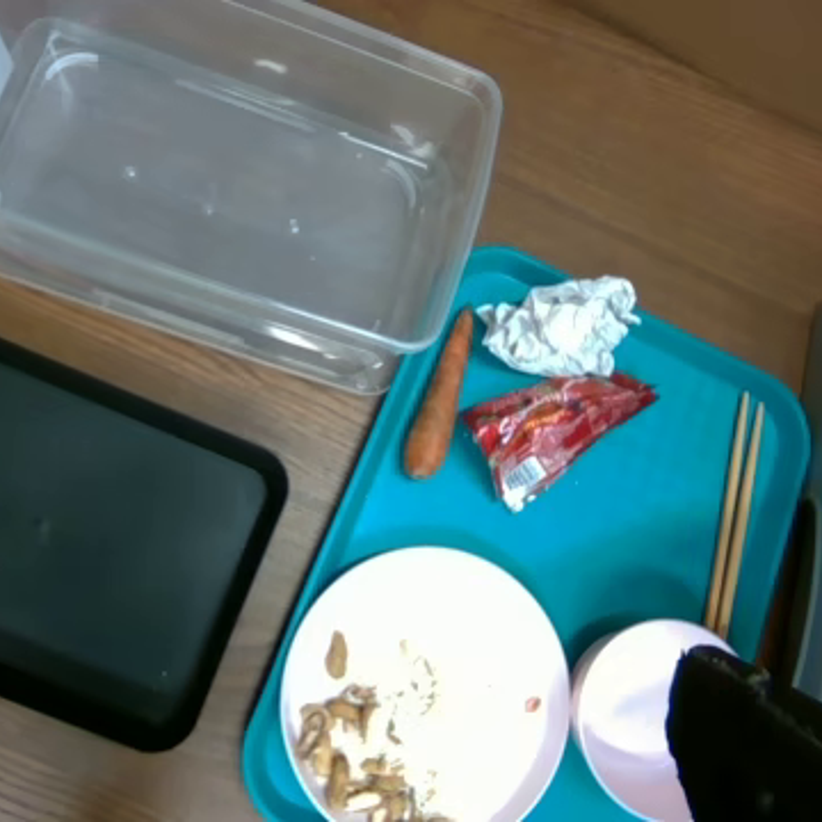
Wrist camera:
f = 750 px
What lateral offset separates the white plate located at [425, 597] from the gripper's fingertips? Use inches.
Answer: 3 in to the right
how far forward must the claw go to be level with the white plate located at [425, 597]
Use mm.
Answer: roughly 311 mm
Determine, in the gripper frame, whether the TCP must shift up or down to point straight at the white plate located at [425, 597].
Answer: down
